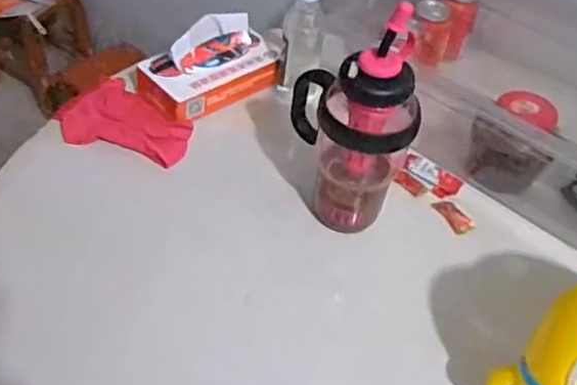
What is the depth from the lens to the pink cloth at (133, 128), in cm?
94.5
